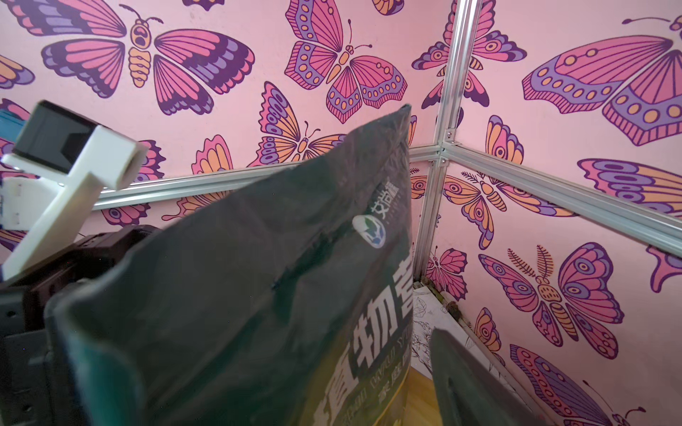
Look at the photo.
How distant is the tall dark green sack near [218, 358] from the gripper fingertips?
4.9 cm
